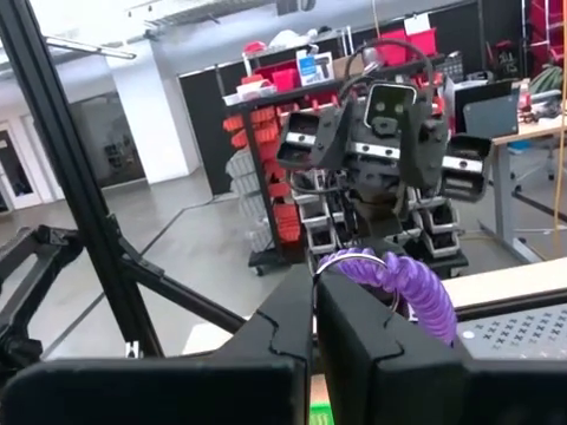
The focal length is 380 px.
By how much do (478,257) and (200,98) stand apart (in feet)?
11.55

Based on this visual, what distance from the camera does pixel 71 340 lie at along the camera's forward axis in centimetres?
248.1

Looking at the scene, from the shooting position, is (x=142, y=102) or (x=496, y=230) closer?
(x=496, y=230)

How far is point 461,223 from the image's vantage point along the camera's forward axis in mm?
2925

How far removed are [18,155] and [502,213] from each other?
5.36 meters

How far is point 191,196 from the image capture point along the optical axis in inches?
196.54

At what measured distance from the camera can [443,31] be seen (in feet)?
14.17

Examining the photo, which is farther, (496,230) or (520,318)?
(496,230)

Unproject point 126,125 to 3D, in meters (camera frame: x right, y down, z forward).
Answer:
(-2.102, -1.165, 5.055)

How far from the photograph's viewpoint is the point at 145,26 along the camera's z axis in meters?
4.75

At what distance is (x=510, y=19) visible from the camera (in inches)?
163.76

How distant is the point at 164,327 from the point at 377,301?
248.7 cm

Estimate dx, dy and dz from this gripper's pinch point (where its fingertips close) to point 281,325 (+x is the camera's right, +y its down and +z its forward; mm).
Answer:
(-8, 1, -41)

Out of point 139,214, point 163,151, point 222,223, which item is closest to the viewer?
point 222,223

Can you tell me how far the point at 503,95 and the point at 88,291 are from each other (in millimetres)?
3308

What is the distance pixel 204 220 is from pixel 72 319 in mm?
1819

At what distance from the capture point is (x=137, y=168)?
5.18 meters

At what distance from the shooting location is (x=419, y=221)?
221.0 cm

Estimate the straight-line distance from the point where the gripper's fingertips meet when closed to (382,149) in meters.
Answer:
0.26

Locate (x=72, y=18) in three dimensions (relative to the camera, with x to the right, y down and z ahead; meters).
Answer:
(-2.441, -2.248, 4.319)

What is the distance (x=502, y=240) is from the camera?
243.9 centimetres

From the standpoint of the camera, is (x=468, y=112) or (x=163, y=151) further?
(x=163, y=151)

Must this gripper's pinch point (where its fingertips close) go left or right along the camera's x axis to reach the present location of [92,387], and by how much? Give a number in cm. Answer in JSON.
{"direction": "left", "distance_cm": 2.5}

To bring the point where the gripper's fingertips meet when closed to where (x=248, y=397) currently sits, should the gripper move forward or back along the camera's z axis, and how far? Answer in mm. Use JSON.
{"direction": "back", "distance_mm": 74}

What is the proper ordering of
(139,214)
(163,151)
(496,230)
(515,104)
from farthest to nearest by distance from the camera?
(163,151)
(139,214)
(496,230)
(515,104)

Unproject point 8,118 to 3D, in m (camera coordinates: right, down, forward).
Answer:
(-3.434, -1.175, 4.638)

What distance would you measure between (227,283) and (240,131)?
106.3cm
